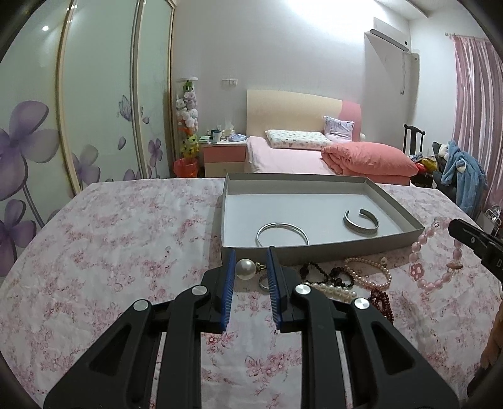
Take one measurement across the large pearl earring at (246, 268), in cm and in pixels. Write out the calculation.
Actual size ≈ 1.4 cm
Endpoints: (246, 258), (246, 280)
Size in the image = 280 − 258 = 22 px
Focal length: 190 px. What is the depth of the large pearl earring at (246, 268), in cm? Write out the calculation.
Distance from the camera = focal length × actual size / size in the image = 190 × 1.4 / 22 = 12.1 cm
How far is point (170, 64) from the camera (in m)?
1.651
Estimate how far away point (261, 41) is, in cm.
165.3
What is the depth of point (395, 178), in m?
1.163
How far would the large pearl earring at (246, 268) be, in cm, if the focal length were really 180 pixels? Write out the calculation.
Distance from the camera = focal length × actual size / size in the image = 180 × 1.4 / 22 = 11.5 cm
